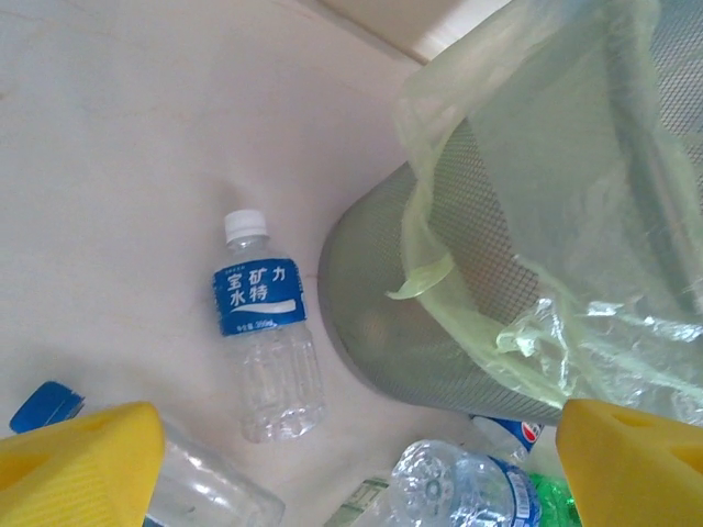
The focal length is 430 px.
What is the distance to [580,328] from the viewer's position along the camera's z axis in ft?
0.472

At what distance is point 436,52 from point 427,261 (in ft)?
1.332

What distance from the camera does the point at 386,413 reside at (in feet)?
1.270

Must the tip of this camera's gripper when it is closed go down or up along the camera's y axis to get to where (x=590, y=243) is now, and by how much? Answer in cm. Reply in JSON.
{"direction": "up", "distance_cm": 4.1}

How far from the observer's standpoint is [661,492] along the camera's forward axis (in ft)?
0.209

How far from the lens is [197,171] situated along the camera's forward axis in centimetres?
35.0

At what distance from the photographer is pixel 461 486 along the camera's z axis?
0.887 ft

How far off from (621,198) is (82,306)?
12.20 inches

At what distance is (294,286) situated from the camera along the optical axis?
0.307m

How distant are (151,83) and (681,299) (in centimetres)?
37.6

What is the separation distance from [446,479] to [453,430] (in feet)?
0.485

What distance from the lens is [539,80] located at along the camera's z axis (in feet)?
0.525

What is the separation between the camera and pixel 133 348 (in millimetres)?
297

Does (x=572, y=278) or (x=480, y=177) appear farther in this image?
(x=480, y=177)

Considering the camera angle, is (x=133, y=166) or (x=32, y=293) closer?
(x=32, y=293)

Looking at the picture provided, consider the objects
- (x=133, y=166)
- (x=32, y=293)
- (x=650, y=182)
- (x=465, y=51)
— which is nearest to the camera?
(x=650, y=182)

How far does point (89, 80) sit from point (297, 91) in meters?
0.177

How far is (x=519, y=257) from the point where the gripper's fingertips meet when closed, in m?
0.088

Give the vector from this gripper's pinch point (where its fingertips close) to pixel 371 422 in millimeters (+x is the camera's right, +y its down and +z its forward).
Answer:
(16, 105, 284)

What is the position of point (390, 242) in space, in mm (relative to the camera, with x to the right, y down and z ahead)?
(25, -13, 278)

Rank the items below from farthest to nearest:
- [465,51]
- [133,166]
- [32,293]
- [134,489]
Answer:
[133,166]
[32,293]
[465,51]
[134,489]

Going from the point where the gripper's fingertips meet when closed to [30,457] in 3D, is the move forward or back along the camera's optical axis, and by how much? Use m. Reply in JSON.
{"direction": "back", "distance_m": 0.022}

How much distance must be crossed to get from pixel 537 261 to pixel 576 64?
0.074 m

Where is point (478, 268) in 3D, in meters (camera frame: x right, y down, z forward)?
(0.060, 0.003, 0.204)

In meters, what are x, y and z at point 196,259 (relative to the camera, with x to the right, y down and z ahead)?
(-0.120, -0.002, 0.333)

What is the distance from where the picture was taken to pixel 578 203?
0.457 ft

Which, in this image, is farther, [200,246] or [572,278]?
[200,246]
